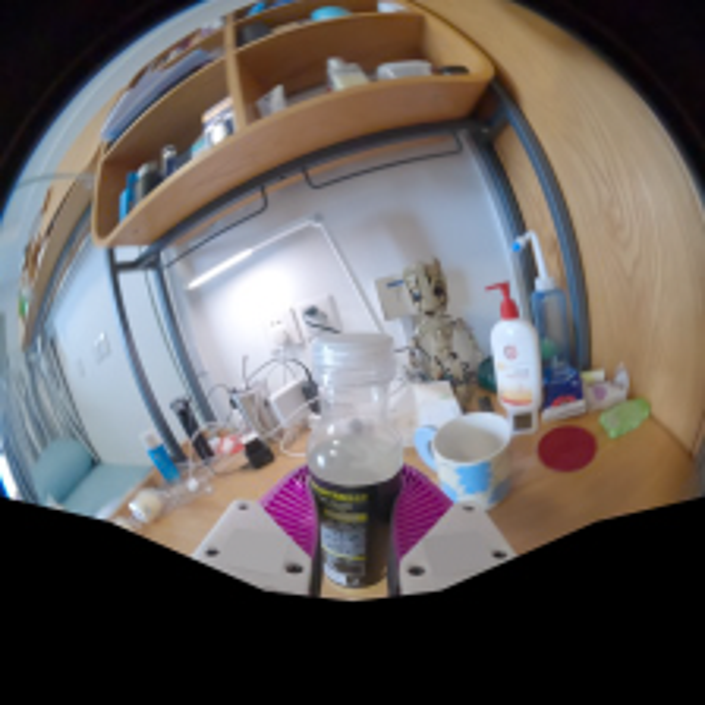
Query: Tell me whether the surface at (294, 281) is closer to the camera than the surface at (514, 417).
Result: no
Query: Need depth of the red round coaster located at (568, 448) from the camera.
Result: about 247 millimetres
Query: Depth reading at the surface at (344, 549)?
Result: about 109 millimetres
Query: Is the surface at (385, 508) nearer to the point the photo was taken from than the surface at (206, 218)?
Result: yes
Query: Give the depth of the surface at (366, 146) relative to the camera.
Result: about 383 millimetres
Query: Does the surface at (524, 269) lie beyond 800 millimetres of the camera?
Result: no
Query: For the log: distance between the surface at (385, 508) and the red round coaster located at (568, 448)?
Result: about 297 millimetres
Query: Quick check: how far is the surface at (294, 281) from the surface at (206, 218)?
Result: about 247 millimetres
